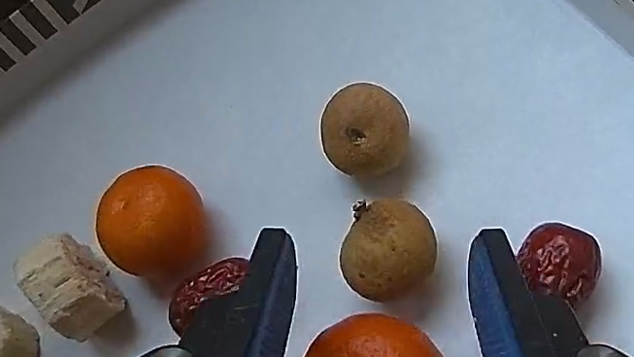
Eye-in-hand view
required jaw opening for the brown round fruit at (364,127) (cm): 2
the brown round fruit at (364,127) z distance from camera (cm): 15
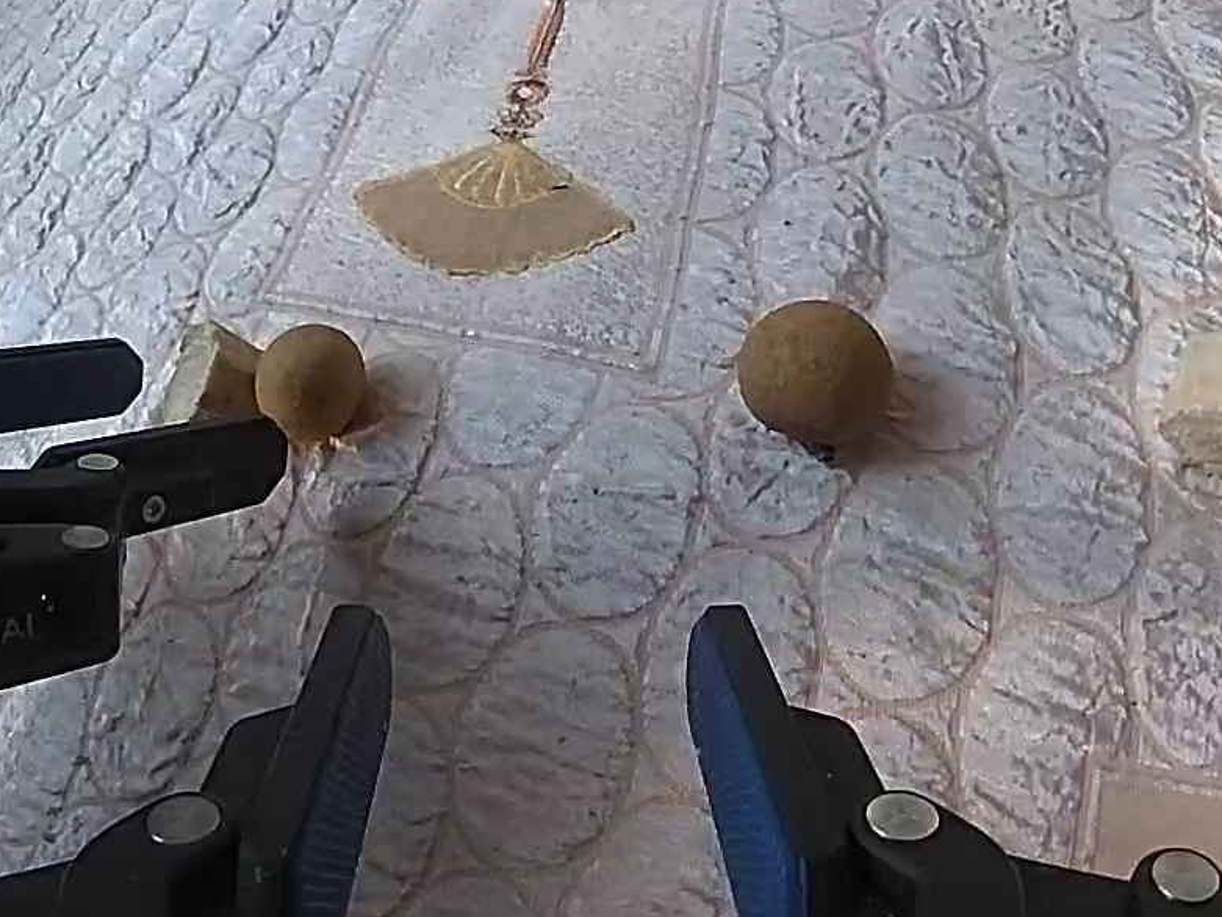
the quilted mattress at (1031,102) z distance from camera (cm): 20
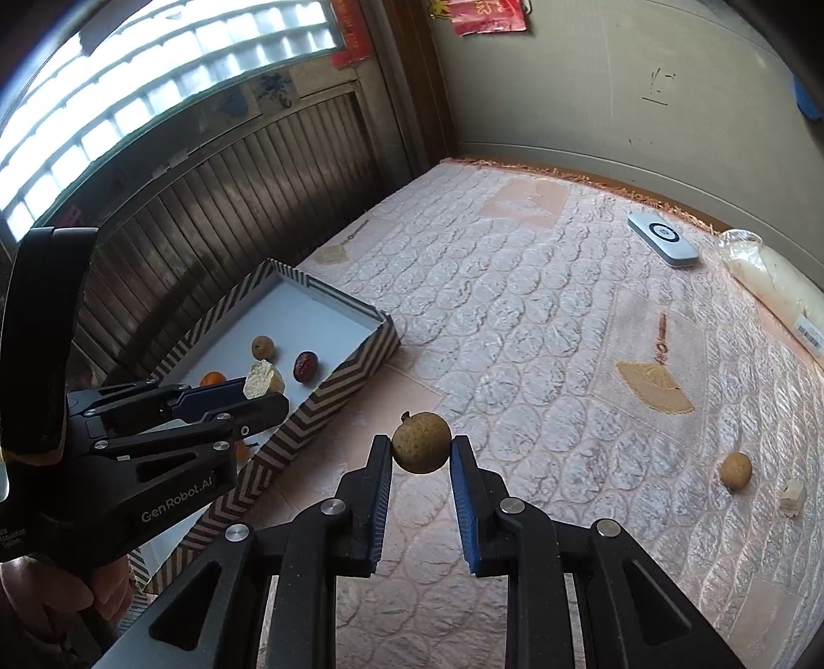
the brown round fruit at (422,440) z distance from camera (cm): 11
